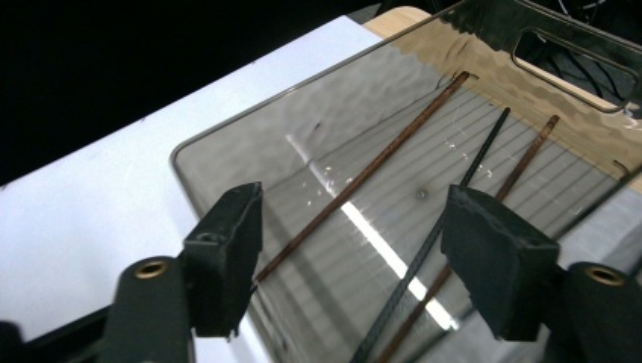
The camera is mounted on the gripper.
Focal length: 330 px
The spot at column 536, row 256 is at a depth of 0.066m.
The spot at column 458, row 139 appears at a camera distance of 0.259m.
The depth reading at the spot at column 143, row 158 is 0.289m.
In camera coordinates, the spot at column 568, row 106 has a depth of 0.242m.
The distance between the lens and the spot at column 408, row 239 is 0.218m.
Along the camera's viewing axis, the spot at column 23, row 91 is 0.314m out.
